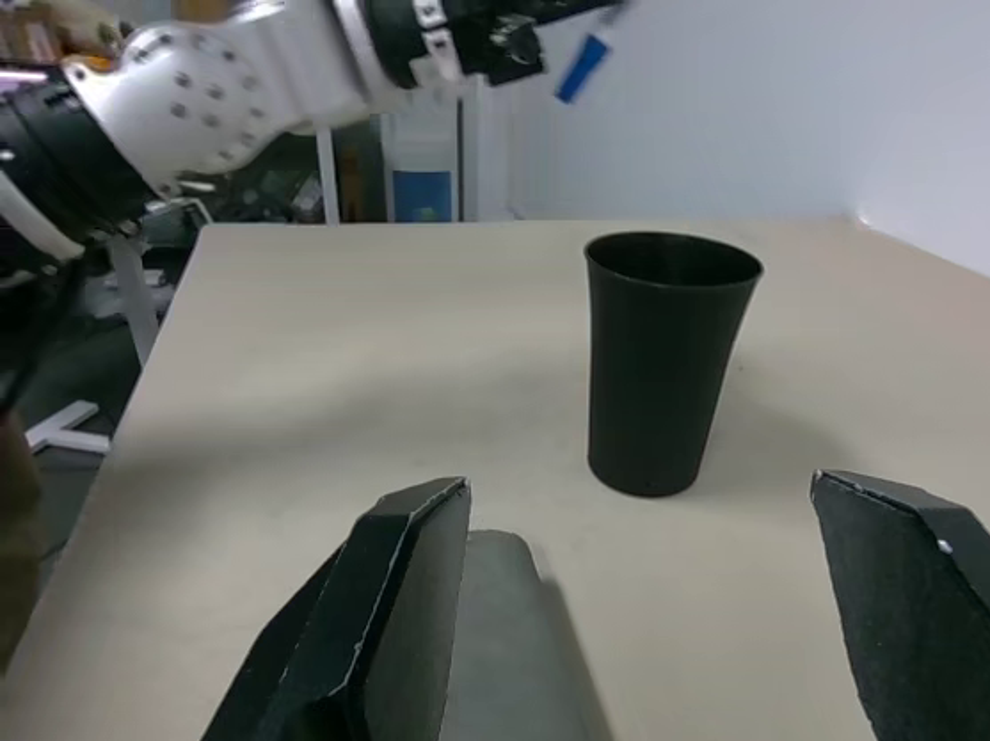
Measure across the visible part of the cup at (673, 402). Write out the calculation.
Real size ≈ 12.9 cm
Endpoints: (673, 233), (673, 494)
Size in pixels = 494 - 233 = 261 px
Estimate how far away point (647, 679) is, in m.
0.25
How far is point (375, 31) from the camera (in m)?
0.29
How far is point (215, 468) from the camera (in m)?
0.34
